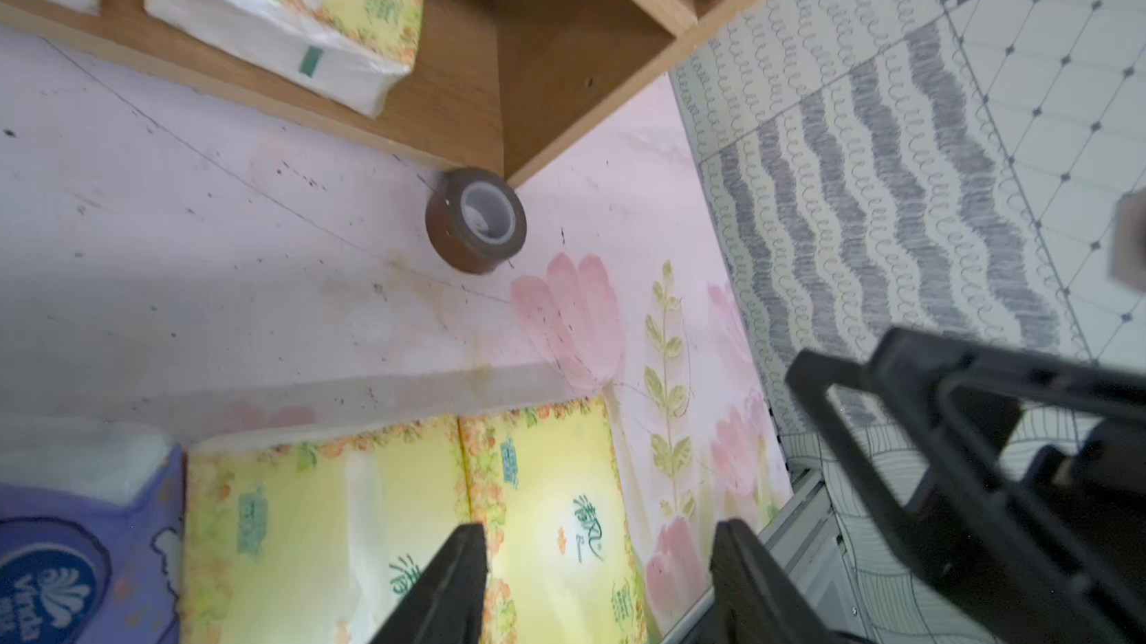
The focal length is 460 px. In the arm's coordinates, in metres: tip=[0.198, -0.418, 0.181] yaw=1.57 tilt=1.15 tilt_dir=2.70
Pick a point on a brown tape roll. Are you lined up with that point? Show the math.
Brown tape roll: pixel (473, 212)
Going straight down, the gripper lands at: (384, 551)
Error right in the image ≈ 0.025 m
Error up in the image ≈ 0.168 m
Image right, in the arm's axes = (cos(yaw), sin(yaw)) = (cos(1.57), sin(1.57)) = (0.001, 1.000)
Image up, in the arm's axes = (-sin(yaw), cos(yaw)) = (-1.000, 0.001)
Move = error right * image right + error up * image up = 0.025 * (0.001, 1.000) + 0.168 * (-1.000, 0.001) = (-0.168, 0.025) m
Goal = tip + move = (0.198, -0.418) + (-0.168, 0.025) = (0.030, -0.393) m
Distance to move = sqrt((-0.168)^2 + 0.025^2) = 0.170 m
Lined up (within 0.02 m)? 0.170 >= 0.02, so no
